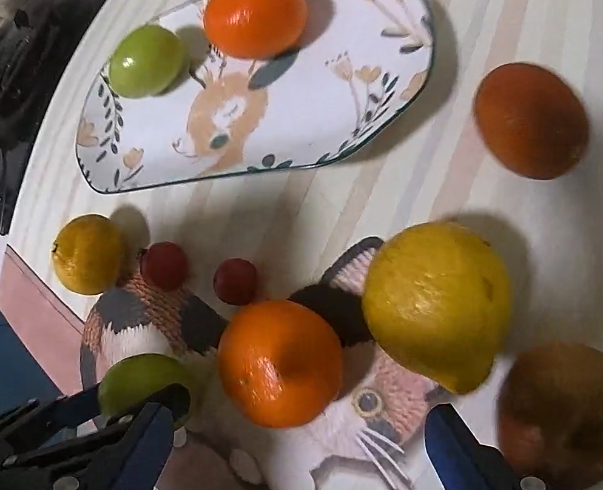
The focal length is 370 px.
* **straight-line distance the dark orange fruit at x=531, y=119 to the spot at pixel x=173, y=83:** 24.5 centimeters
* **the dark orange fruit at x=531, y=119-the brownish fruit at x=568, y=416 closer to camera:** the brownish fruit
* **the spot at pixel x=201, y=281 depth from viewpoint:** 23.4 centimeters
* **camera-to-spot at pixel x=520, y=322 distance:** 15.8 centimeters
